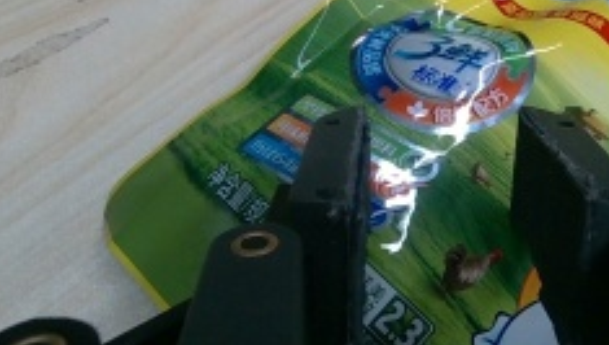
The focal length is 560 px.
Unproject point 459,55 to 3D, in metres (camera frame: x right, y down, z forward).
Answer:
(0.036, -0.027, 0.127)

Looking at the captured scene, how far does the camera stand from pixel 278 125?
0.387 ft

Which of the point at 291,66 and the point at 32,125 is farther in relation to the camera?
the point at 32,125

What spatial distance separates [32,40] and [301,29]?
0.077 meters

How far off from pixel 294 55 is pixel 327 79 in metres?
0.011

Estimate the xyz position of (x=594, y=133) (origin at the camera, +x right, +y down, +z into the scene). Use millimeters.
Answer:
(57, -7, 103)

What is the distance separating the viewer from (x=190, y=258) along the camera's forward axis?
114mm

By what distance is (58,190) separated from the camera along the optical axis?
0.142 m

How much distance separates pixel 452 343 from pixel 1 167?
0.363 ft

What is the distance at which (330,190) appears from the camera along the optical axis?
0.074 meters

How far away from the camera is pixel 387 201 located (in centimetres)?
10.9

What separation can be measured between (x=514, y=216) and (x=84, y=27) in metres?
0.125

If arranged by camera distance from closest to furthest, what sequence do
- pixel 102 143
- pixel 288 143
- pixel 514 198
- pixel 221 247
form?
1. pixel 221 247
2. pixel 514 198
3. pixel 288 143
4. pixel 102 143

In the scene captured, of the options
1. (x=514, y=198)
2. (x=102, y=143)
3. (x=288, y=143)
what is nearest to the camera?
(x=514, y=198)

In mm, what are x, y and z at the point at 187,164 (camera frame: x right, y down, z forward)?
(-26, -2, 133)

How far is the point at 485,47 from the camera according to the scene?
127mm

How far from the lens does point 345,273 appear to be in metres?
0.073

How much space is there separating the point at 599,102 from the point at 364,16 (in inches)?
2.31

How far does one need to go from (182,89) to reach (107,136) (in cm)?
2.1

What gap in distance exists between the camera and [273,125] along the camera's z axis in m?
0.119

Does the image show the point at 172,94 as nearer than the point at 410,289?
No

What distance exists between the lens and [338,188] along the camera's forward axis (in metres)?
0.074

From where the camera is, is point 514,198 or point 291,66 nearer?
point 514,198
